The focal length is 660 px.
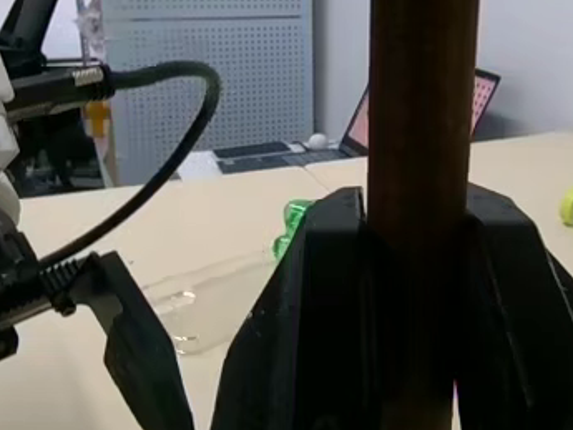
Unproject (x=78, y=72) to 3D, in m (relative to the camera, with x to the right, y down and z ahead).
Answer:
(-0.065, -0.045, 0.209)

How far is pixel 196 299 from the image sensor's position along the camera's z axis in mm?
461

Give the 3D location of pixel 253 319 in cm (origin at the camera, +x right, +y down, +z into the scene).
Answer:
(-0.3, 1.1, 7.2)

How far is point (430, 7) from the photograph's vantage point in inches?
2.68

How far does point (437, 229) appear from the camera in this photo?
7.6 cm

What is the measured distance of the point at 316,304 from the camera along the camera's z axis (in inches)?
2.68

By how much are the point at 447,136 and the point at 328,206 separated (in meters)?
0.018

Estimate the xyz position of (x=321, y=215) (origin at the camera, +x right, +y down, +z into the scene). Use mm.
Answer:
(4, 0, 82)

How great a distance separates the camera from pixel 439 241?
0.252 ft

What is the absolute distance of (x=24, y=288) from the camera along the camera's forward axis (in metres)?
0.192

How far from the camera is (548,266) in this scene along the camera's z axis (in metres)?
0.071

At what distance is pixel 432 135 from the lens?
0.073 m

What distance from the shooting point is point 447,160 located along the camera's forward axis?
0.242 ft
